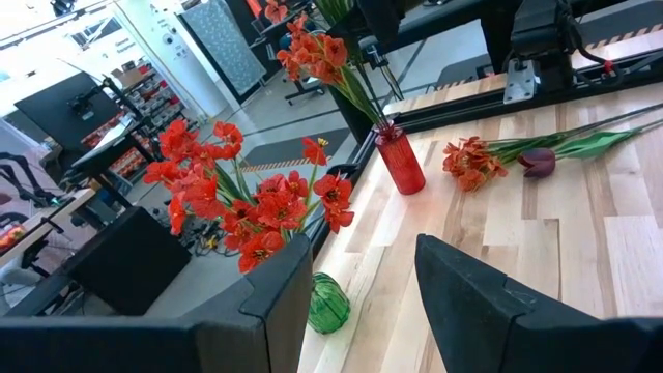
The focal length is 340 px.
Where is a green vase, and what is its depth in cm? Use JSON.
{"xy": [330, 304], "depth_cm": 44.2}
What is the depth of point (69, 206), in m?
2.293
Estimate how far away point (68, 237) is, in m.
2.758
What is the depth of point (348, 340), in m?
0.432
